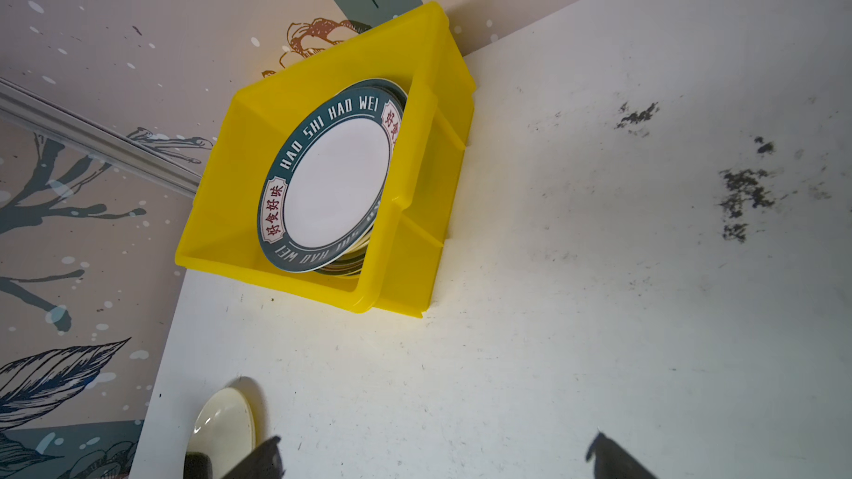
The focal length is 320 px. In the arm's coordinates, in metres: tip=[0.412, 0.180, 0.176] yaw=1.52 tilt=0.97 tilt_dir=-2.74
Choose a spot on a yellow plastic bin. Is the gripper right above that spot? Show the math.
Yellow plastic bin: at (407, 51)
Going straight down, the gripper lands at: (559, 425)
Offset right in the picture ≈ -0.073 m
Offset up in the picture ≈ 0.303 m
Picture right, in the arm's axes = (cos(yaw), sin(yaw)) = (cos(1.52), sin(1.52)) = (0.051, 0.999)
Picture up, in the arm's axes = (-sin(yaw), cos(yaw)) = (-0.999, 0.051)
Move = offset right × picture right + offset up × picture up = -0.073 × (0.051, 0.999) + 0.303 × (-0.999, 0.051) = (-0.306, -0.057) m
New position = tip + move = (0.412, 0.180) + (-0.306, -0.057) = (0.106, 0.123) m
Length of the move = √((-0.306)² + (-0.057)²) = 0.311 m
Lined up (within 0.02 m)? 0.311 ≥ 0.02, so no
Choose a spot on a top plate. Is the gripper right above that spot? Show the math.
Top plate: at (323, 189)
Going straight down, the gripper lands at: (559, 425)
Offset right in the picture ≈ -0.176 m
Offset up in the picture ≈ 0.200 m
Picture right, in the arm's axes = (cos(yaw), sin(yaw)) = (cos(1.52), sin(1.52)) = (0.051, 0.999)
Picture up, in the arm's axes = (-sin(yaw), cos(yaw)) = (-0.999, 0.051)
Move = offset right × picture right + offset up × picture up = -0.176 × (0.051, 0.999) + 0.200 × (-0.999, 0.051) = (-0.209, -0.166) m
New position = tip + move = (0.412, 0.180) + (-0.209, -0.166) = (0.203, 0.014) m
Length of the move = √((-0.209)² + (-0.166)²) = 0.267 m
Lined up (within 0.02 m)? 0.267 ≥ 0.02, so no
